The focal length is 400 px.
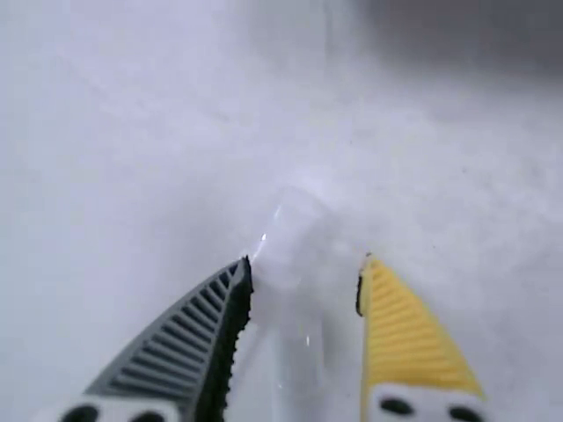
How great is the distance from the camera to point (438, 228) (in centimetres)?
11.5

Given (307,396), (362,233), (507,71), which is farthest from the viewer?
(307,396)

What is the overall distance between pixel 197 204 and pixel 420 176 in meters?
0.07

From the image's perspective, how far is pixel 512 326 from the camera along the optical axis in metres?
0.12

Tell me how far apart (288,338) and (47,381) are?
0.377 ft

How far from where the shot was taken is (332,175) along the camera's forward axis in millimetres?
116

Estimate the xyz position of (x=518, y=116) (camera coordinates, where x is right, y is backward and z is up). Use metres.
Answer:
(0.060, -0.101, 0.024)

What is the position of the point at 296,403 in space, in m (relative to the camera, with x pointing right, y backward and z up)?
(0.006, -0.150, -0.072)

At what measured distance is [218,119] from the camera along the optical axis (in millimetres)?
118

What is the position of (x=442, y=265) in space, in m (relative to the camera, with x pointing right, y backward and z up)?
(0.048, -0.119, -0.016)

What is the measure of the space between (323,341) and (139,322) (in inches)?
2.76

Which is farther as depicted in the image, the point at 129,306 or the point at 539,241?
the point at 129,306

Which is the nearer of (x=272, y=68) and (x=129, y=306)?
(x=272, y=68)

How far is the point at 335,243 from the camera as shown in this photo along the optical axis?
0.407 ft

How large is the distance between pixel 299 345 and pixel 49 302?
0.10 metres

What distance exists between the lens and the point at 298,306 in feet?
0.44

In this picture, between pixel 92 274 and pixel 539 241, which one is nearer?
pixel 539 241

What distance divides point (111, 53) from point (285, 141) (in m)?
0.06

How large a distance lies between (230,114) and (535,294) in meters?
0.10

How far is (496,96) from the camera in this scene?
0.10m

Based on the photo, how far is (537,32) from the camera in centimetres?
9.4

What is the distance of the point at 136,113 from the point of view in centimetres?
12.2

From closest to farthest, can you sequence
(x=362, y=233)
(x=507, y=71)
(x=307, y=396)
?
(x=507, y=71) < (x=362, y=233) < (x=307, y=396)
